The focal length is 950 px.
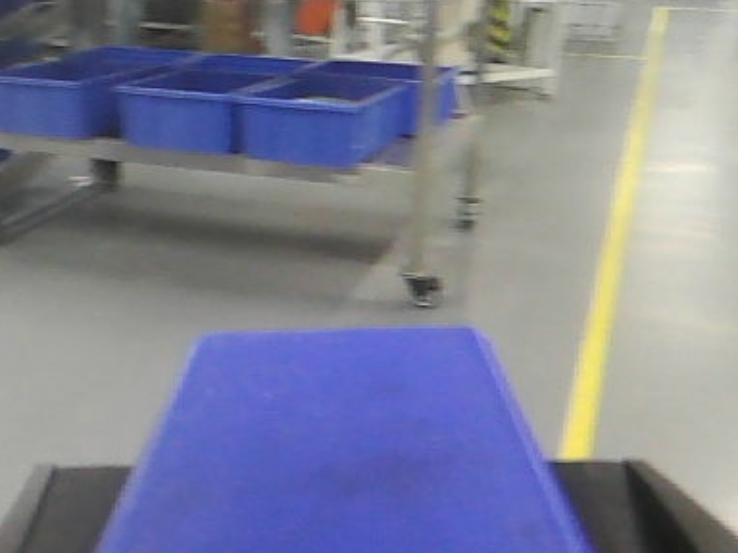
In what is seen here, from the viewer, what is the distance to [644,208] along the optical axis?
3373mm

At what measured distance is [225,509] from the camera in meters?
0.08

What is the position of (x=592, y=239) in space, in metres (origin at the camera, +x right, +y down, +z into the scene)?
(0.714, -0.120, 3.082)

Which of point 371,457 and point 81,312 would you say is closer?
point 371,457

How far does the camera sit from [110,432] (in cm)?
196.7

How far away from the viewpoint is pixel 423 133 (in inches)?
95.06

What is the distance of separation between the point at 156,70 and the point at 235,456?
3024mm

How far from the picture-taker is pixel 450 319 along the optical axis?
2.49 meters

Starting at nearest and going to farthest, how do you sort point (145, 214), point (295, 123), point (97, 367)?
point (97, 367) < point (295, 123) < point (145, 214)

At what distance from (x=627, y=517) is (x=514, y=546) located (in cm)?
2.9

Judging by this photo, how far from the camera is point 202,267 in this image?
9.194 feet

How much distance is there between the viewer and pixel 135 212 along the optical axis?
324.3 centimetres

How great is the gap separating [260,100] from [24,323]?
83.1cm

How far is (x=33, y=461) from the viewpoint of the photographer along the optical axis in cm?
186.5

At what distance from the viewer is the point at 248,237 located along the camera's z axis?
3046 mm

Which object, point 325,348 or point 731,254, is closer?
point 325,348

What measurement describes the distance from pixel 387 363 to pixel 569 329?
7.930 feet

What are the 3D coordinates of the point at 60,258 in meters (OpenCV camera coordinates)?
(-0.921, -0.055, 2.844)

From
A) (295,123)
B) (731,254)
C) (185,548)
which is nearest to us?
(185,548)

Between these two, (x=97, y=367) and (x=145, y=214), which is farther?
(x=145, y=214)

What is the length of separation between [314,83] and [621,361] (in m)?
1.26

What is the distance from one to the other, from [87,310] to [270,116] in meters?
0.70

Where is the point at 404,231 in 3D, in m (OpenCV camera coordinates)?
(0.117, -0.148, 3.124)
